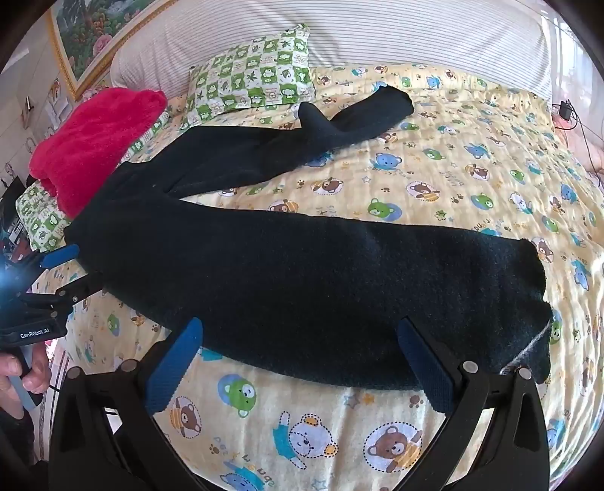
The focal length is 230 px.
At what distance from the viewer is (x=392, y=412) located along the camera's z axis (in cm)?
9.2

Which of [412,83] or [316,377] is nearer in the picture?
[316,377]

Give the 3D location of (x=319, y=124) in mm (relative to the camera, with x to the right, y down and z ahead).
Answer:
(23, -151, 252)

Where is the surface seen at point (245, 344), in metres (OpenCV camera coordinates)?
(-0.035, 0.061, 0.138)

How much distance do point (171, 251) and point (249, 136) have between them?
225 millimetres

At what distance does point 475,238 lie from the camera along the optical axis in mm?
131

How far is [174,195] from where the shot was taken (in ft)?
0.941

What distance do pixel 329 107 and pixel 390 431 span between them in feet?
1.403

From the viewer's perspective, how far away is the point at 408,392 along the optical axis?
0.096 meters

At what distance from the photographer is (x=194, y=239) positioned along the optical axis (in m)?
0.213

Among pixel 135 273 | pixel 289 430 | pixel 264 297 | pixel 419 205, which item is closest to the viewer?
pixel 289 430

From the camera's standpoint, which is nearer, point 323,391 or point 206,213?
point 323,391

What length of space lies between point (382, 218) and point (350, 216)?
0.088 feet

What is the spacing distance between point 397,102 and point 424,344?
0.316 metres

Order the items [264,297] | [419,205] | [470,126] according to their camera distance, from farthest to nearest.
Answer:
[470,126]
[419,205]
[264,297]

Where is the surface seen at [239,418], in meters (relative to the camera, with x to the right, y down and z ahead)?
(-0.036, 0.101, 0.109)

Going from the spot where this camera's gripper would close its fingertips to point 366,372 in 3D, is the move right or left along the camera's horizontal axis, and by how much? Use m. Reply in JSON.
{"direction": "right", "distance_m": 0.034}

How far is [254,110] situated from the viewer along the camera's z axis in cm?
42.9

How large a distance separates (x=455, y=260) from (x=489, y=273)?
27 mm

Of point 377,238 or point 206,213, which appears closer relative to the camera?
point 377,238

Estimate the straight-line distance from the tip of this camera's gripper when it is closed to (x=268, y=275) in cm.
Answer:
4.6

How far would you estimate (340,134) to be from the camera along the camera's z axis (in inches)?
9.63

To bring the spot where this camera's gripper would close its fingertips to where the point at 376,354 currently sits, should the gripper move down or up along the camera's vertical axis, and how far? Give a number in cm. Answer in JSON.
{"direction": "down", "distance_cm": 2.1}

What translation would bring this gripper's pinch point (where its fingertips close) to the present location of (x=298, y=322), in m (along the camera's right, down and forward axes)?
(-0.002, 0.008, 0.008)

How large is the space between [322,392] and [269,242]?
0.118 metres

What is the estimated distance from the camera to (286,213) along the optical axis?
0.200 metres

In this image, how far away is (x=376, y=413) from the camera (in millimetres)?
94
